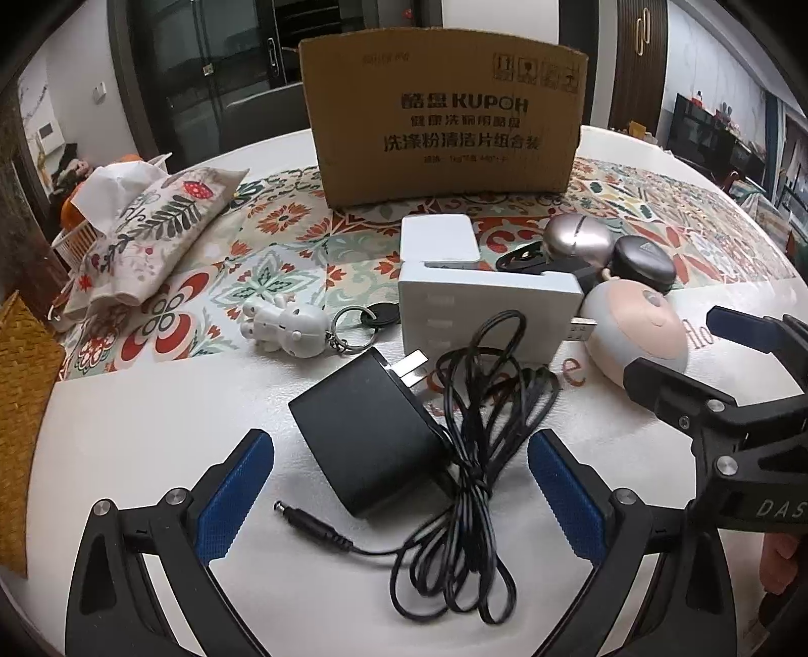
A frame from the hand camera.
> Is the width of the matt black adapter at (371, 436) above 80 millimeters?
no
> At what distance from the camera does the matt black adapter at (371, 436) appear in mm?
~97 millimeters
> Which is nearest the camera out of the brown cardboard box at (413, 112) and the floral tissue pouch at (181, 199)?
the brown cardboard box
